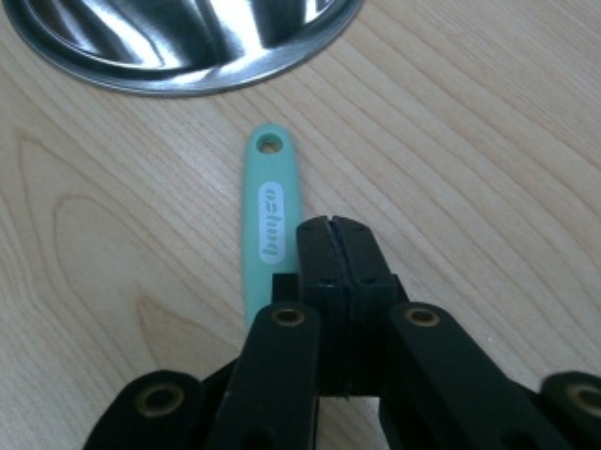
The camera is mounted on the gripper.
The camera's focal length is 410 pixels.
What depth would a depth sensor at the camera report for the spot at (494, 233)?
12.1 centimeters.
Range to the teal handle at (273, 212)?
10.7 centimeters.
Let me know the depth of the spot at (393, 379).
7.1 centimeters.
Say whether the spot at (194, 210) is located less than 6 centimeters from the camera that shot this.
No.
